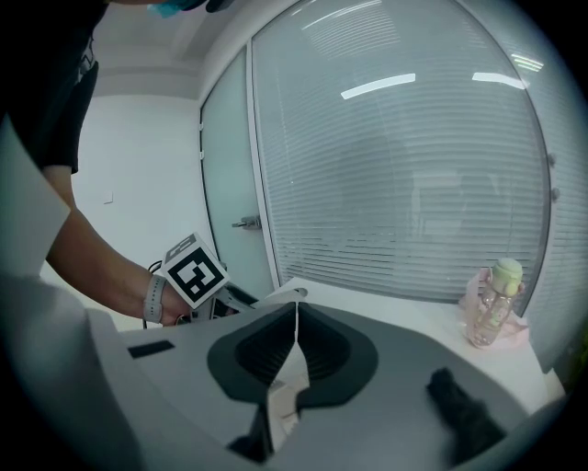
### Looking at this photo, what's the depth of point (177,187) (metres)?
About 1.080 metres

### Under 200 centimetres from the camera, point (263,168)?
Yes

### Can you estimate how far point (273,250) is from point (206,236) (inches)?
About 39.4 inches

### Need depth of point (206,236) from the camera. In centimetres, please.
About 131.4 centimetres

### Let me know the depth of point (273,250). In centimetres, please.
About 73.6 centimetres

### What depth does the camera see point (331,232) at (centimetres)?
About 50.7 centimetres

